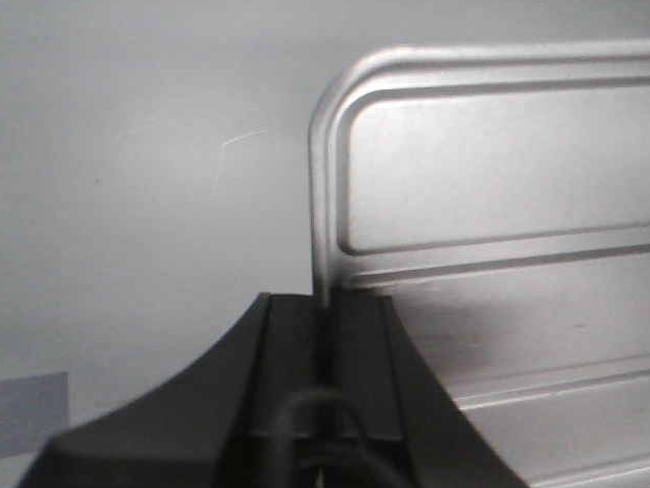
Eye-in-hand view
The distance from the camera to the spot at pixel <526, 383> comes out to 16 centimeters.
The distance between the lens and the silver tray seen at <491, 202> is 13 centimeters.
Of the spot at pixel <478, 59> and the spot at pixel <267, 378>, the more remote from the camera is the spot at pixel <478, 59>.
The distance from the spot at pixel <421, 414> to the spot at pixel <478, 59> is 8 centimeters.
